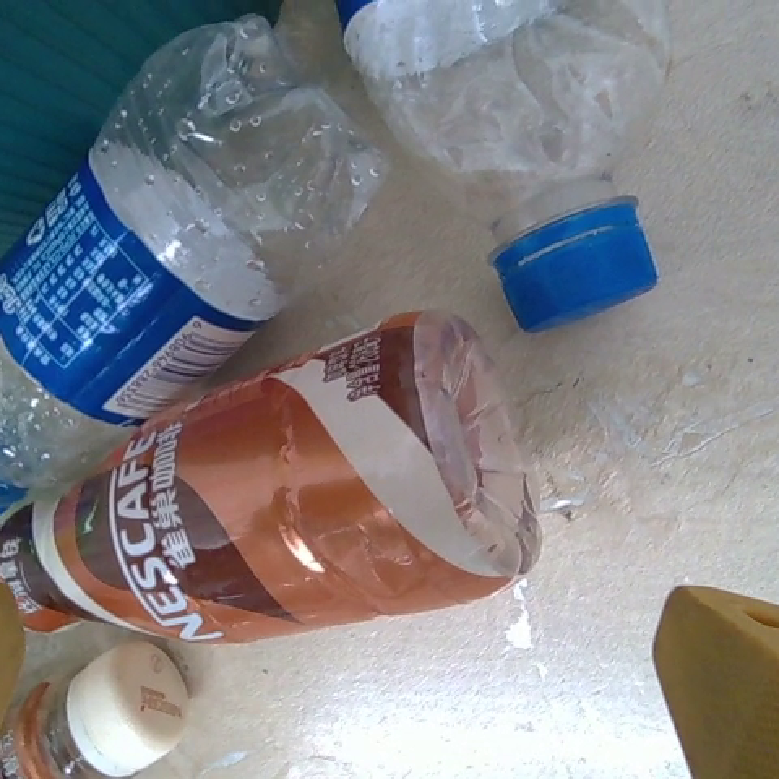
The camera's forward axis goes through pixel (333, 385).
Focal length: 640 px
**Question:** Estimate where the brown Nescafe bottle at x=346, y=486 is relative to the camera in 3D, returning x, y, z in centimeters with axes x forward, y left, z up.
**Answer:** (10.7, -0.2, -1.7)

**Question:** Please report the offset of the blue label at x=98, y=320 from the fingertips as a signed x, y, z triple in centimeters along the camera axes x forward, y left, z up.
**Answer:** (4.2, 5.1, 4.8)

